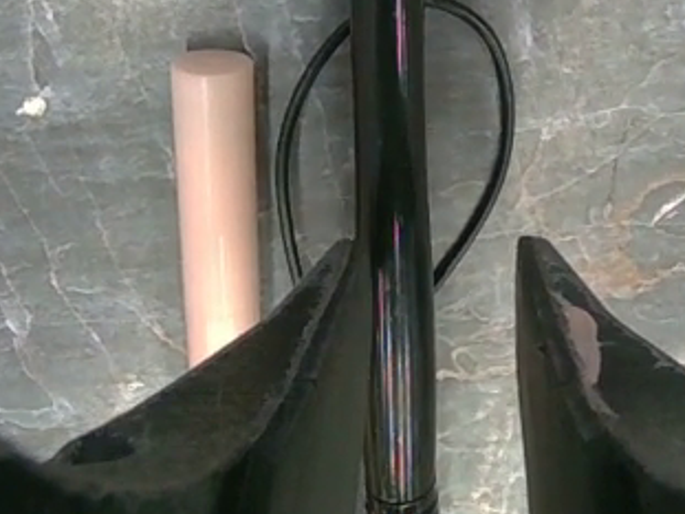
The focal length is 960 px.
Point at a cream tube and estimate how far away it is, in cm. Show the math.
Position in the image: (212, 73)
Edge pixels: (179, 208), (256, 207)
Apparent span = sqrt((256 - 179)**2 + (208 - 207)**2) = 77 px
Physical span ~ 1.2 cm
Depth = focal length * physical span / apparent span = 960 * 1.2 / 77 = 15.0 cm
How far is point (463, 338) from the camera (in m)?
0.182
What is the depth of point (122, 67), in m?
0.154
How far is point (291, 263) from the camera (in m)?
0.167
